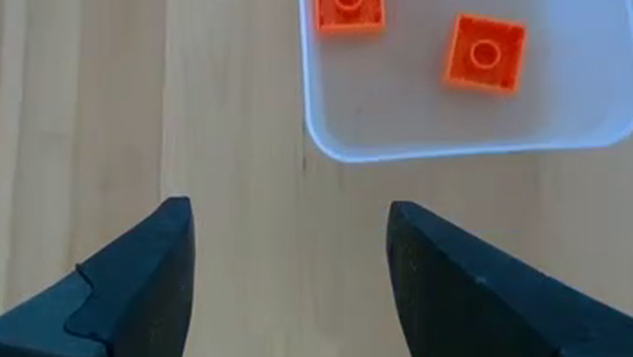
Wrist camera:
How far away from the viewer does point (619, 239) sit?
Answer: approximately 11.7 in
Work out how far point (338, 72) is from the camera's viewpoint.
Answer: approximately 11.7 in
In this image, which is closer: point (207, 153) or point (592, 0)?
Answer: point (592, 0)
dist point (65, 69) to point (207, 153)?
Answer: approximately 3.6 in
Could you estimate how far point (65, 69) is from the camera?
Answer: approximately 11.7 in
